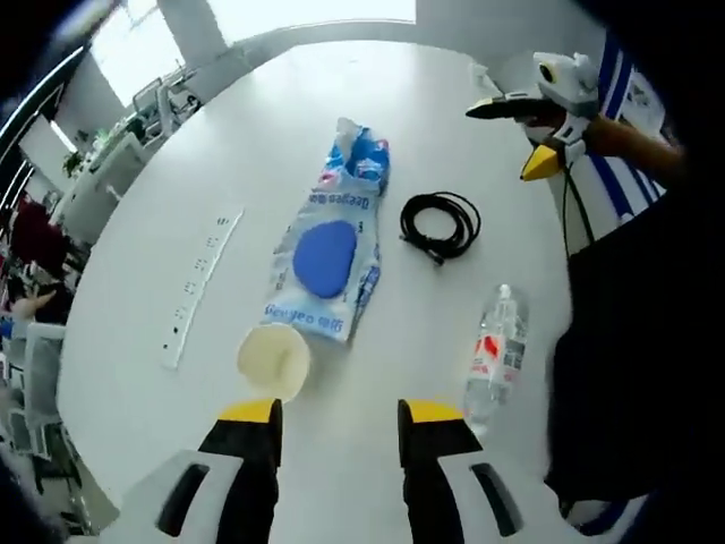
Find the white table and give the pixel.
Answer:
[147,384]

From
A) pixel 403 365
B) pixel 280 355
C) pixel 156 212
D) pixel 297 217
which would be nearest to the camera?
pixel 280 355

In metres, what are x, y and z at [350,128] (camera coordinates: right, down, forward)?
(-0.001, -0.264, 0.336)

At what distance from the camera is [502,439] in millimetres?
211

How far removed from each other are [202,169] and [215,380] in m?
0.52

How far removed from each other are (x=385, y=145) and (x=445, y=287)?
0.27 m

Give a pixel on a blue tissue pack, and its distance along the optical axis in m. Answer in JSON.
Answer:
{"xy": [363, 156], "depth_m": 0.346}

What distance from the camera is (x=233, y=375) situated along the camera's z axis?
28.4 cm

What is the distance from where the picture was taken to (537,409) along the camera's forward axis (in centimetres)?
21.5

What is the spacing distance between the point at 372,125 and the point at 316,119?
0.475 ft

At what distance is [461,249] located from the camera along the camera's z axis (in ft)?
0.98

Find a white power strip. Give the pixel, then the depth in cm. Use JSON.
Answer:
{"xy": [201, 282], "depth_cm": 34.7}

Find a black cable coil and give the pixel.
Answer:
[440,223]

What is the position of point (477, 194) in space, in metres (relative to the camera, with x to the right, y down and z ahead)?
(0.213, -0.158, 0.342)

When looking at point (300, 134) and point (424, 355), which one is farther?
point (300, 134)

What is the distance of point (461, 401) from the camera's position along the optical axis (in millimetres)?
240

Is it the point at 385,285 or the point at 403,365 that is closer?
the point at 403,365

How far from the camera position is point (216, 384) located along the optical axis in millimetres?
282

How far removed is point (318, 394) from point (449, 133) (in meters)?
0.55

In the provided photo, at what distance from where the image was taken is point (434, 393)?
0.818 feet

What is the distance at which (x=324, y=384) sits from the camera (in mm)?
269

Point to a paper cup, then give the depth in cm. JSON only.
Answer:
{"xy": [273, 360], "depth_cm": 22.8}
